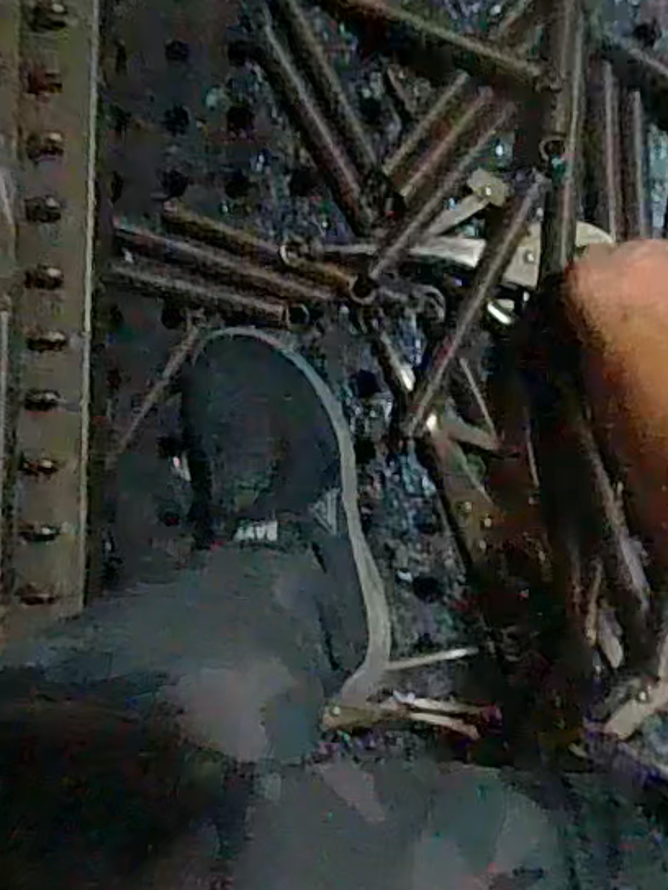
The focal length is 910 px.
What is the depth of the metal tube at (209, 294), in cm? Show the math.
Edge pixels: (105, 270), (292, 320)
Real span ~ 14.6 cm
Apparent span = sqrt((292 - 105)**2 + (320 - 270)**2) = 194 px
Distance from the camera = focal length * real span / apparent span = 910 * 14.6 / 194 = 68.5 cm
